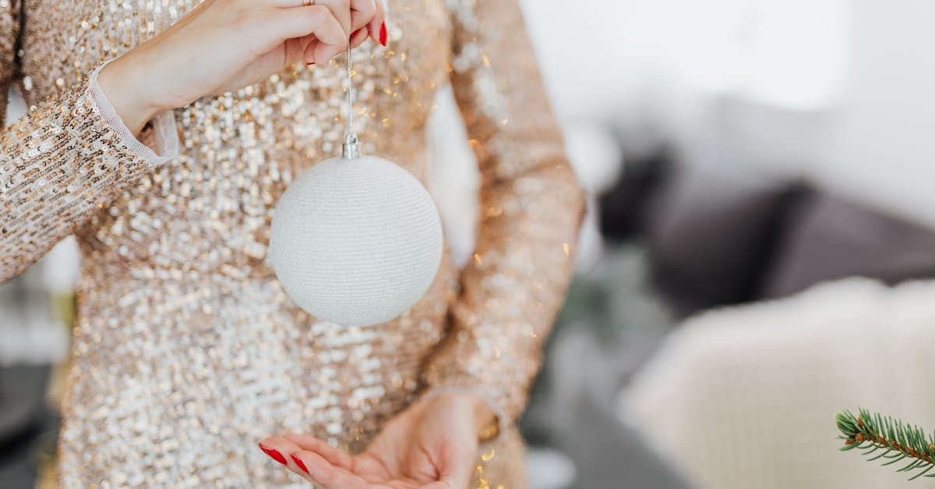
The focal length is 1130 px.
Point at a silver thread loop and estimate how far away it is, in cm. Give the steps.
Location: (350, 136)
Edges: (349, 42), (351, 158)
Size in pixels = sqrt((351 - 349)^2 + (158 - 42)^2) = 116 px
Actual size: about 7.4 cm
Distance from the camera = focal length * actual size / size in pixels = 1130 * 7.4 / 116 = 72.1 cm
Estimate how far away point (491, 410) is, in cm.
88.7
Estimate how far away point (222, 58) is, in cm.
66.9
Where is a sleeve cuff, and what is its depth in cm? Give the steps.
Location: (149, 138)
Edges: (88, 84), (174, 157)
Size in pixels = sqrt((174 - 88)^2 + (157 - 84)^2) = 113 px
Actual size: about 7.3 cm
Distance from the camera = focal length * actual size / size in pixels = 1130 * 7.3 / 113 = 73.0 cm
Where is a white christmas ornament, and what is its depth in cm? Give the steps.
Location: (356, 239)
Edges: (349, 50), (354, 325)
Size in pixels = sqrt((354 - 349)^2 + (325 - 50)^2) = 275 px
Actual size: about 17.0 cm
Distance from the camera = focal length * actual size / size in pixels = 1130 * 17.0 / 275 = 69.9 cm
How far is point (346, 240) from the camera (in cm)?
68.2
